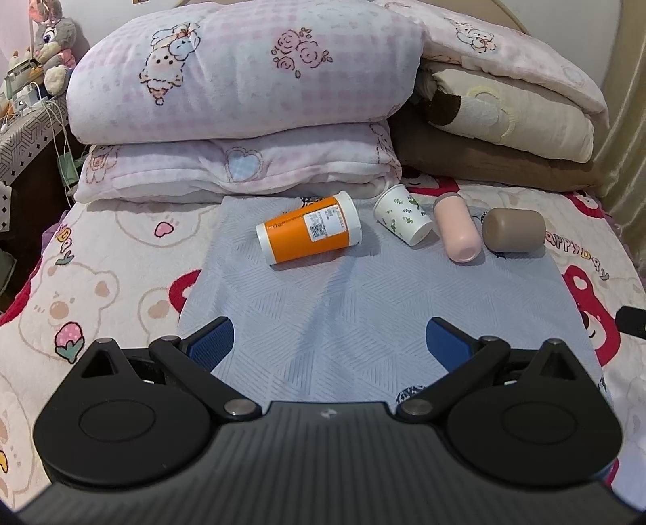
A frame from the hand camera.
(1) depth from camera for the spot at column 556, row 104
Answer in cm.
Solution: Close to 48.8 cm.
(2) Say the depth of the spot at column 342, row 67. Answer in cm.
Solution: 37.0 cm from the camera.
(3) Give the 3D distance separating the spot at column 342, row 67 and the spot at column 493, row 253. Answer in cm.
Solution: They're about 39.1 cm apart.
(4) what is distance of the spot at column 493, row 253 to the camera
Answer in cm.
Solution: Looks like 47.0 cm.
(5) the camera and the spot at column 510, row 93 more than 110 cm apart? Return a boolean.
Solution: false
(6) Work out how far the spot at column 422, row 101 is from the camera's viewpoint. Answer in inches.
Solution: Around 22.2 in.
